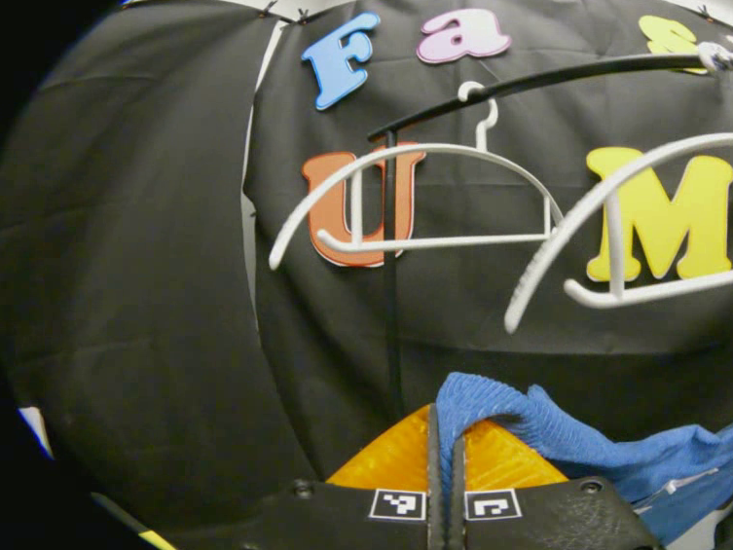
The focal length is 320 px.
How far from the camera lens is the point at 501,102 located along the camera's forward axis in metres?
0.476

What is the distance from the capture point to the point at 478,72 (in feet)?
1.582

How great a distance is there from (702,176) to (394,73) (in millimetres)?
690

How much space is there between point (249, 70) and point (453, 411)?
95.7cm

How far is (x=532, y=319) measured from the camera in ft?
1.715

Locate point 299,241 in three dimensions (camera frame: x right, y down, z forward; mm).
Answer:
(-161, -86, 721)

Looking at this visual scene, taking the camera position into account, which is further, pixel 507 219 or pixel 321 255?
pixel 321 255

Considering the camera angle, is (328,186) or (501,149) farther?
(501,149)

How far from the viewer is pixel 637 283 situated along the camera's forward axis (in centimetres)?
40.9

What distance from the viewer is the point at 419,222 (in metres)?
0.598

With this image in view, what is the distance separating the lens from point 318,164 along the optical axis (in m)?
0.671

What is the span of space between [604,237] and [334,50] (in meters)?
0.813

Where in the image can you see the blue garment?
[653,450]

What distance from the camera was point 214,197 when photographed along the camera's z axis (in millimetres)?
663

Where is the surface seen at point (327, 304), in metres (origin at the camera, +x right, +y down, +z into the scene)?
(-0.093, 0.077, 0.726)

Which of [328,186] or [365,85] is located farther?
[365,85]

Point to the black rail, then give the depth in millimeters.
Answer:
(567, 77), 156 millimeters

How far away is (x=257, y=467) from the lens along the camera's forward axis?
0.710m

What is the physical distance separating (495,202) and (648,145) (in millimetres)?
346
